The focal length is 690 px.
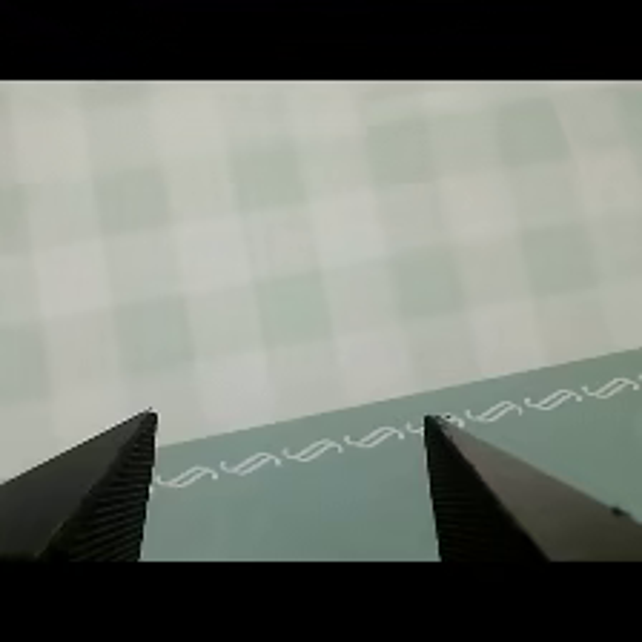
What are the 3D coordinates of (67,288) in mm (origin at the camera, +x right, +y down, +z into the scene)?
(-127, -24, 376)

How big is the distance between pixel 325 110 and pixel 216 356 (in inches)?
6.14

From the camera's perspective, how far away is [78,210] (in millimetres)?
382

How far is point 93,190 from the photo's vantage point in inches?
15.11

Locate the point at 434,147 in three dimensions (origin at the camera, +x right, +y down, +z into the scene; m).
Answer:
(0.078, -0.107, 0.400)

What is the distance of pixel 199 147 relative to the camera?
0.39 m

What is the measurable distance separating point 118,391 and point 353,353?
129 mm

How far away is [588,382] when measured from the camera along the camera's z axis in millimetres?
388

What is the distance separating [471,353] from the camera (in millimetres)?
386

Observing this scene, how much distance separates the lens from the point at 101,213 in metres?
0.38

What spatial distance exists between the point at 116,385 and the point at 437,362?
0.579 ft

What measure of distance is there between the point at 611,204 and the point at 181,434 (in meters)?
0.28

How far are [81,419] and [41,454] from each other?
0.03 meters

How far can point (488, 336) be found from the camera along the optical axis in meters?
0.39

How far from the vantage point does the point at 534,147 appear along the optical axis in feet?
1.33

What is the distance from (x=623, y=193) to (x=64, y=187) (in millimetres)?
322

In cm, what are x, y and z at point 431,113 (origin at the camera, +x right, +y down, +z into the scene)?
(7.7, -12.8, 40.3)

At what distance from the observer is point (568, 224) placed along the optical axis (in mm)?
399
